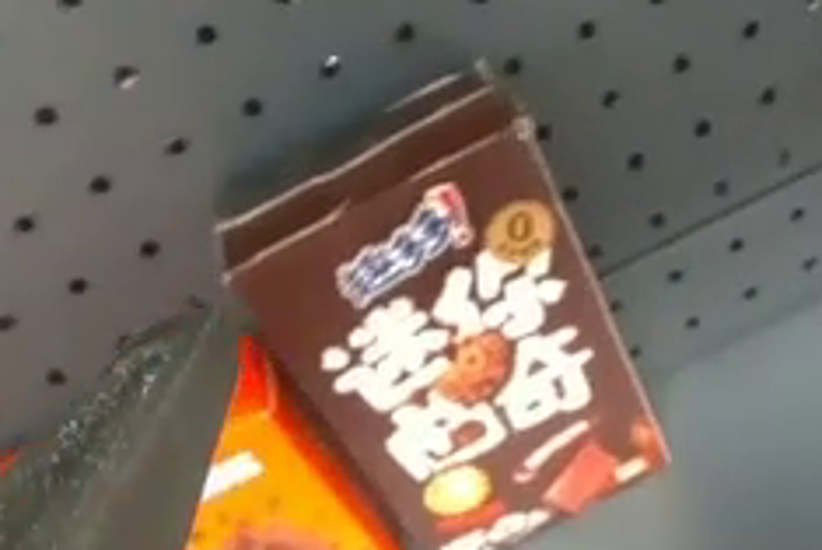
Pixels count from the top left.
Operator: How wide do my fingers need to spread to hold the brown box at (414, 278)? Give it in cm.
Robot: 9.2
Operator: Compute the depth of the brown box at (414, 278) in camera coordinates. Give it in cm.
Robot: 32.9
